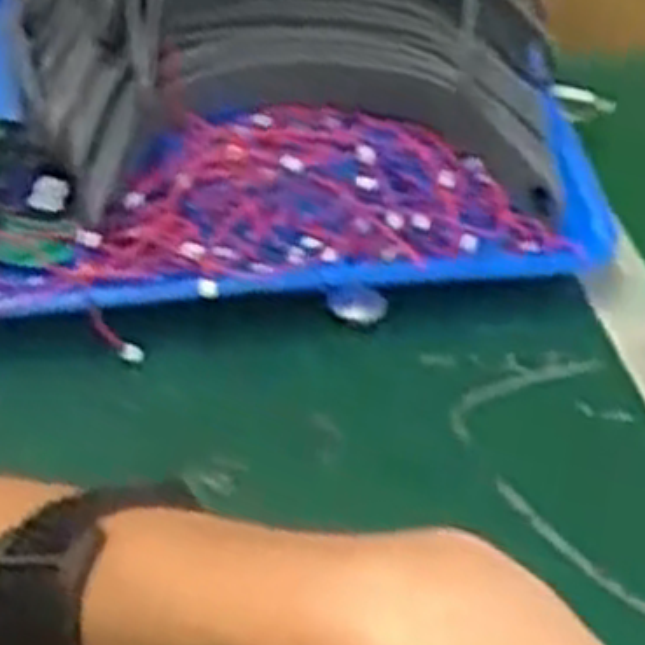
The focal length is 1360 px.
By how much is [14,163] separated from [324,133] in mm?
149

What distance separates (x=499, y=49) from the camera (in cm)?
69.7

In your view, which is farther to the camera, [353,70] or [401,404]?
[353,70]

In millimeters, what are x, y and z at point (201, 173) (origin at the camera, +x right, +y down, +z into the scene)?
(-56, -69, 648)

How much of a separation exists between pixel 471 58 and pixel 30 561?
0.46 m

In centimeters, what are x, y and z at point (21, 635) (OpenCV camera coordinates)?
(-6.7, 6.9, 29.9)

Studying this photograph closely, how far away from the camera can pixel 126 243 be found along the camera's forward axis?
60.3cm

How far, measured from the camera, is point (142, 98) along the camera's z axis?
0.64 m

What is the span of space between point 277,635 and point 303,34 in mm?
503

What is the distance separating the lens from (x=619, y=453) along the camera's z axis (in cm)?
55.4

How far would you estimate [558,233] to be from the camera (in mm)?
645

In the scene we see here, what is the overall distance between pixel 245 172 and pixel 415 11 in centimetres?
14.0

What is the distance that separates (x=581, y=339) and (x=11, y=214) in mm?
261

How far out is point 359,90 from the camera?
697 millimetres

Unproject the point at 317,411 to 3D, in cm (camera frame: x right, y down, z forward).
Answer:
(-0.2, 3.8, 57.4)

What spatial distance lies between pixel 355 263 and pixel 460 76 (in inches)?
5.13

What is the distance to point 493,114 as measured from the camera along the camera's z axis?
674 millimetres

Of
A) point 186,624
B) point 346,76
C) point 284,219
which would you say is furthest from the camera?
point 346,76

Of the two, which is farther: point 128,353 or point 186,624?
point 128,353

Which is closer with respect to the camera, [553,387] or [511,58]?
[553,387]

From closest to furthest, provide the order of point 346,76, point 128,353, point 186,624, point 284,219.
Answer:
point 186,624
point 128,353
point 284,219
point 346,76

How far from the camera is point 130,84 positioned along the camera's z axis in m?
0.63

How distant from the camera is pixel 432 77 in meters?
0.69
